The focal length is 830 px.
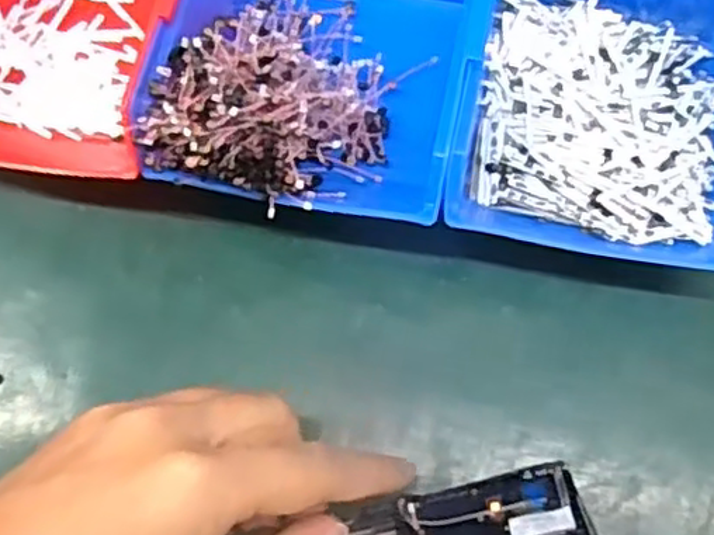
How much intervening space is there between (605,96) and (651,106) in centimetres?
2.1

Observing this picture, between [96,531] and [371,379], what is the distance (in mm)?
135

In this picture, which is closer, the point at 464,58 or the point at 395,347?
the point at 464,58

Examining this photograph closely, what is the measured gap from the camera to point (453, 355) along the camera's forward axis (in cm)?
35.4

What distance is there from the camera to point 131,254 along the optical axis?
0.373 m

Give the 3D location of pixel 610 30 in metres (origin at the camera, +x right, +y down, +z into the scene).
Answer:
(0.115, -0.108, 0.361)

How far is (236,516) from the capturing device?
0.256 metres

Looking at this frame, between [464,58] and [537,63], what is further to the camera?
[537,63]

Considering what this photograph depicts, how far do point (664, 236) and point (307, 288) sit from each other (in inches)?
6.09

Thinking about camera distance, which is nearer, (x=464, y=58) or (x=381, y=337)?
(x=464, y=58)

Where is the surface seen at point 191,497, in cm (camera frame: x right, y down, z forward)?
(-4.6, 6.5, 24.9)

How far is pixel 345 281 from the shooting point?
1.204 feet

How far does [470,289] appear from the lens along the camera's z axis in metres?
0.361

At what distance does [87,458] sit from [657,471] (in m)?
0.216

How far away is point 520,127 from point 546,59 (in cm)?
3.2

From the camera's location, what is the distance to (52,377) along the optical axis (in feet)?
1.198

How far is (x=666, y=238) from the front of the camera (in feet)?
1.099

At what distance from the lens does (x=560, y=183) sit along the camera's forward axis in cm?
35.0

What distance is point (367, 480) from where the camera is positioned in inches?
11.58

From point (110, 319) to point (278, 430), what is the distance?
0.368 feet

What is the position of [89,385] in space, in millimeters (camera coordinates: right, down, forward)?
(-108, 48, 363)
